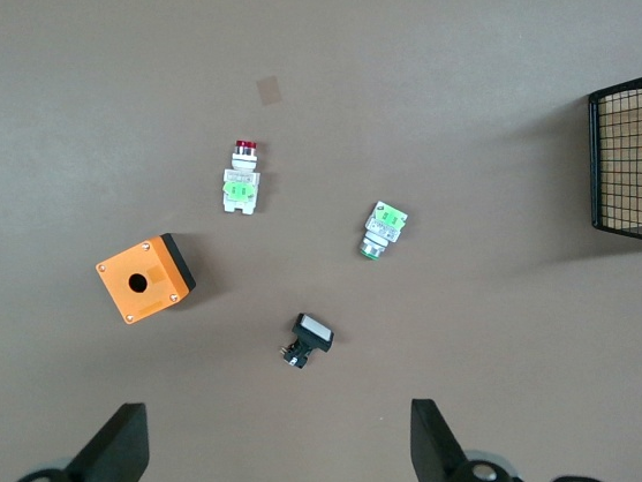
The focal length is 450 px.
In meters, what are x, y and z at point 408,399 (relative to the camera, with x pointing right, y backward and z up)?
(0.114, -0.582, -0.207)

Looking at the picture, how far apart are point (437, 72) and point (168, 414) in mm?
549

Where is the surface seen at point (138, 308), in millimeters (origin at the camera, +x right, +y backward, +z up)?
(-206, -498, -76)

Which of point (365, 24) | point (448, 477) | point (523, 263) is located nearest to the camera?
point (448, 477)

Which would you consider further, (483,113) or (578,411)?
(578,411)

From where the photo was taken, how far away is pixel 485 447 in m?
0.59

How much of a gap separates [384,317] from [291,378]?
5.72 inches

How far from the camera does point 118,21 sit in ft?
1.67

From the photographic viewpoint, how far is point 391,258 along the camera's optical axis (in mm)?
552

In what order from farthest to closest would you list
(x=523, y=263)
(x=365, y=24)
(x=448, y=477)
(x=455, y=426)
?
1. (x=455, y=426)
2. (x=523, y=263)
3. (x=365, y=24)
4. (x=448, y=477)

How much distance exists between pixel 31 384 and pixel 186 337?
22.6 cm

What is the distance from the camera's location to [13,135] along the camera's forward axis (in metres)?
0.53

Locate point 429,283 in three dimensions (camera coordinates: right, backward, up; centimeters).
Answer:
(13.4, -55.6, -5.2)

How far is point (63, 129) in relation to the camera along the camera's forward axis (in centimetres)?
52.9

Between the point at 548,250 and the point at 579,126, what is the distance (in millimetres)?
149

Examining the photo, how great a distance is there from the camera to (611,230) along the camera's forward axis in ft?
1.72

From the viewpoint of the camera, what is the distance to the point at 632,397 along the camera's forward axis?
578mm

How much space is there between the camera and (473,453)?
1.908 feet

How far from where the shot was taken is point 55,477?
4.08 inches

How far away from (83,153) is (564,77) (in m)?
0.57

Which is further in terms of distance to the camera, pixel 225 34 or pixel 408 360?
pixel 408 360

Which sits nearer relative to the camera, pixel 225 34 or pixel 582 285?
pixel 225 34

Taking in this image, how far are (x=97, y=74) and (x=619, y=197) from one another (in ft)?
2.06
